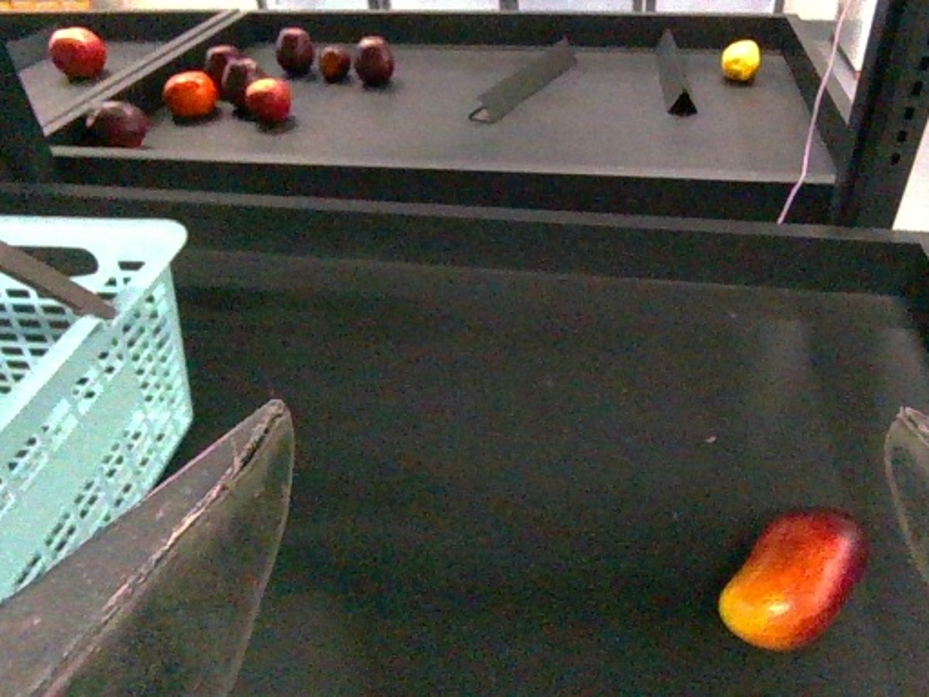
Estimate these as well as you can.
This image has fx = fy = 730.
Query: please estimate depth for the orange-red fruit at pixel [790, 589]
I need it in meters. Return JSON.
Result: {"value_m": 0.445}
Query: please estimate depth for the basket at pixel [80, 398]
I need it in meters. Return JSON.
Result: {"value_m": 0.461}
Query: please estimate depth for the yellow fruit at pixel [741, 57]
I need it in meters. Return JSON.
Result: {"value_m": 1.303}
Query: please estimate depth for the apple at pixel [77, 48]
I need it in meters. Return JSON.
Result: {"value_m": 1.420}
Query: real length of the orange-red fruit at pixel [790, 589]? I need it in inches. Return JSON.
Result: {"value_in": 4.2}
